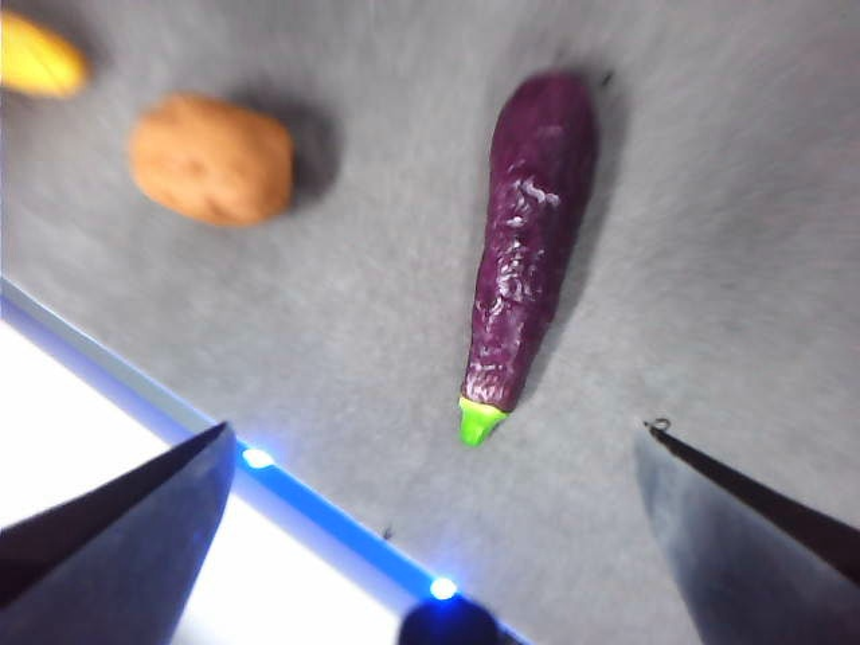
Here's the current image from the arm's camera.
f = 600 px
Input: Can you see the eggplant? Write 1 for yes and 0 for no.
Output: 1
